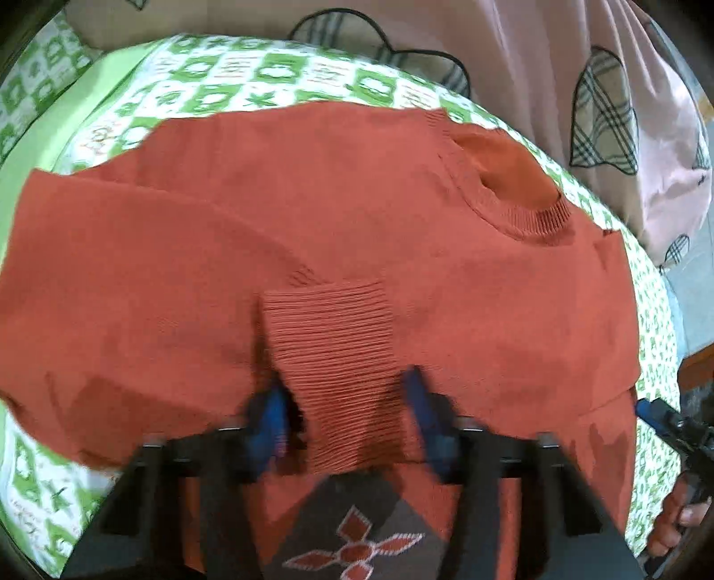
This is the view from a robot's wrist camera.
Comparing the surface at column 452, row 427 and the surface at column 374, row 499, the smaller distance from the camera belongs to the surface at column 452, row 427.
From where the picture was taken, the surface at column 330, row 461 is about 11cm away.
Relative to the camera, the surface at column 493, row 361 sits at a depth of 14cm.
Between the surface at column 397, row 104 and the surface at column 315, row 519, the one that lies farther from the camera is the surface at column 397, row 104.
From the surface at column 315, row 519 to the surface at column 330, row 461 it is 4cm.
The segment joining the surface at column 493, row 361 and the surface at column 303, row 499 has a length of 12cm.
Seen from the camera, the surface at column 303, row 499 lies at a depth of 11cm.
